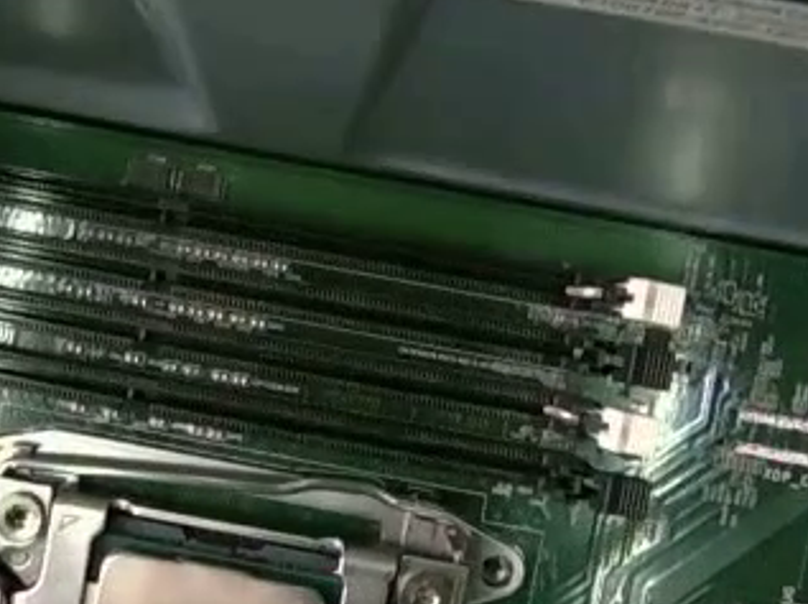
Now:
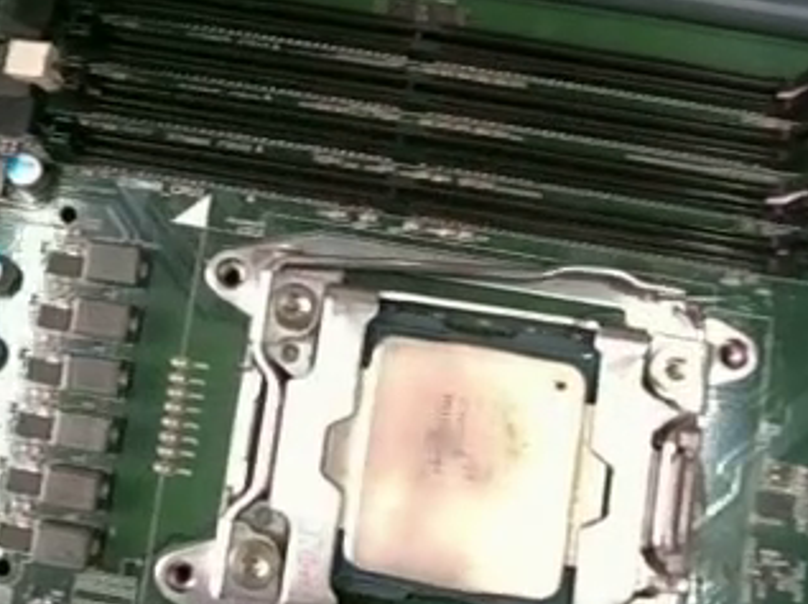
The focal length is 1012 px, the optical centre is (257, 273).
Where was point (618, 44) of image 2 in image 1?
[393, 222]
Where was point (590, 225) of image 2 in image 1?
[348, 428]
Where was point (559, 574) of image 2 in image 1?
out of view
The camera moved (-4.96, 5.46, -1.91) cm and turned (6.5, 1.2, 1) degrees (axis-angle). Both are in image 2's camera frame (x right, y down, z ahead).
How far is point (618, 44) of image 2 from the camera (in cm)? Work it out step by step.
Match in image 1: (393, 222)
Lens distortion: small
Without the rotation = (393, 222) rotated by (-6.5, -1.2, -1) degrees = (372, 335)
Shift in y = 335 − 44 = 291 px
Pixels from centre = 335 − 273 = 62 px
Depth = (focal length × move down − pixels from centre × move ahead) / shift = (1012 × 5.46 − 62 × (-1.91)) / 291 = (5525.52 − (-118.42)) / 291 = 5643.94 / 291 = 19.4 cm
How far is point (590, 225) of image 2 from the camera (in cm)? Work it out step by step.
Match in image 1: (348, 428)
Lens distortion: small
Without the rotation = (348, 428) rotated by (-6.5, -1.2, -1) degrees = (332, 546)
Shift in y = 546 − 225 = 321 px
Pixels from centre = 546 − 273 = 273 px
Depth = (focal length × move down − pixels from centre × move ahead) / shift = (1012 × 5.46 − 273 × (-1.91)) / 321 = (5525.52 − (-521.43)) / 321 = 6046.95 / 321 = 18.8 cm
